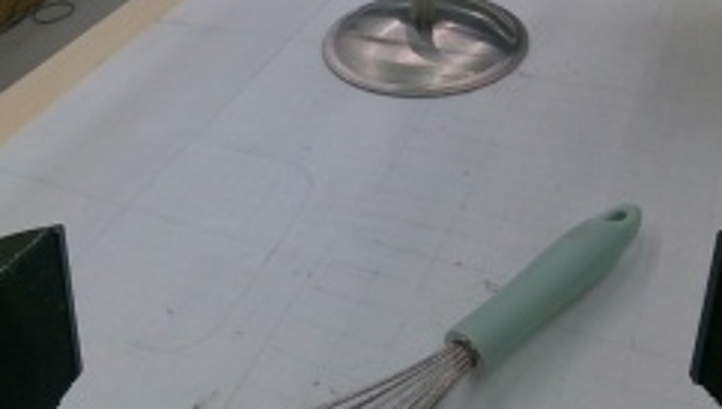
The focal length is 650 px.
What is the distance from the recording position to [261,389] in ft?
0.924

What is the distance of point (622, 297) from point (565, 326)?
0.034 meters

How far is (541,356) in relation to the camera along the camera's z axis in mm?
286

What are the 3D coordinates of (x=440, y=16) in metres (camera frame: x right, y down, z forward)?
(0.060, -0.145, 0.509)

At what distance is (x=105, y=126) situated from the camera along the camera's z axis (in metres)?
0.440

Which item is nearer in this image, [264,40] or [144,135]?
[144,135]

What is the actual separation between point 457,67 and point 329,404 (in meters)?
0.267

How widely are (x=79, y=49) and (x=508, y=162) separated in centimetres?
37.3

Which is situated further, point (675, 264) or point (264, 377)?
point (675, 264)

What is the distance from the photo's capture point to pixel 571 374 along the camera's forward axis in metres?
0.278

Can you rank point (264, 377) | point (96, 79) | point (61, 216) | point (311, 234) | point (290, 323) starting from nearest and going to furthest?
1. point (264, 377)
2. point (290, 323)
3. point (311, 234)
4. point (61, 216)
5. point (96, 79)

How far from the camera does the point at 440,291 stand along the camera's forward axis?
12.43 inches

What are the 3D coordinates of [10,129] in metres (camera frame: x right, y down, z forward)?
(-0.249, -0.053, 0.445)

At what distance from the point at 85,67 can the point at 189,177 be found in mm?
183

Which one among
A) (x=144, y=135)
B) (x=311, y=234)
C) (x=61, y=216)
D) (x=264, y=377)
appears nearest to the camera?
(x=264, y=377)

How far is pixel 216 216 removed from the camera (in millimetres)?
365

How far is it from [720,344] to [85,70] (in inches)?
19.82

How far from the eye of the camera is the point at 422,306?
1.018 ft

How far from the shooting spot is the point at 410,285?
12.59 inches

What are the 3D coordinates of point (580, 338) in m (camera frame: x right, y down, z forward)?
(0.096, 0.060, 0.291)

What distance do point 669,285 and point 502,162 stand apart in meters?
0.114

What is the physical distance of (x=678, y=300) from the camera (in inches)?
11.95

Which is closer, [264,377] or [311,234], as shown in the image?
[264,377]
